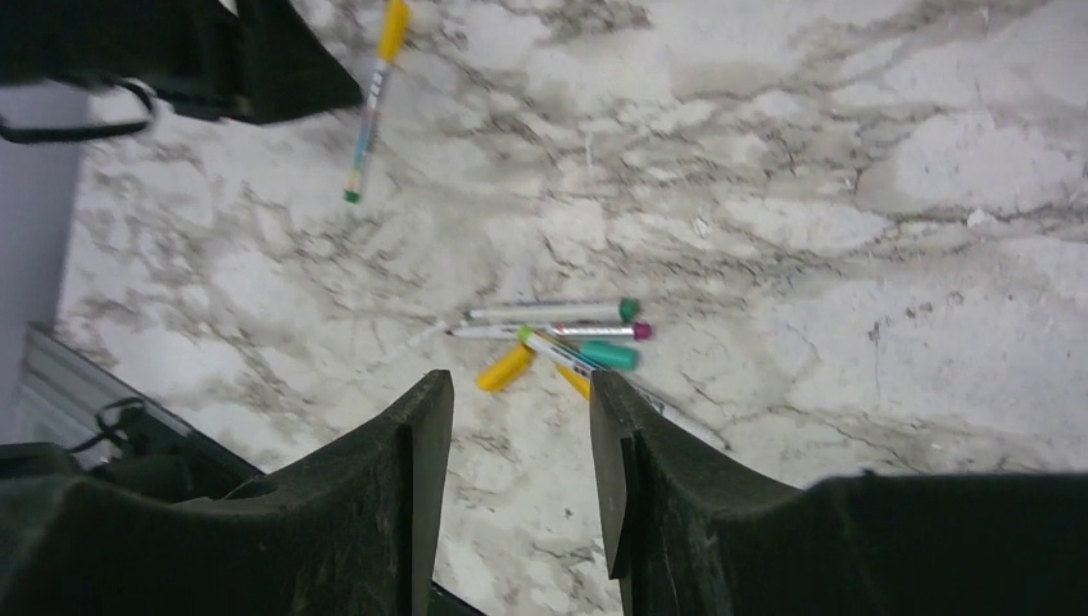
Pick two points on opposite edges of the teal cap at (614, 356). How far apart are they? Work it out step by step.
Physical span ≈ 3.3 cm
Opposite edges: (580, 348), (636, 362)
Apparent span = √((636 - 580)² + (362 - 348)²) = 58 px
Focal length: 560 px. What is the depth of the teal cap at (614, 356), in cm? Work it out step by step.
Depth = focal length · physical span / apparent span = 560 · 3.3 / 58 = 31.9 cm
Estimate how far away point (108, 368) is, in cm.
53.9
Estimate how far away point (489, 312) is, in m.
0.345
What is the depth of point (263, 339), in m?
0.445
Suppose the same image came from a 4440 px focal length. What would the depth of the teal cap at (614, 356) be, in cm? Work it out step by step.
Depth = focal length · physical span / apparent span = 4440 · 3.3 / 58 = 252.6 cm
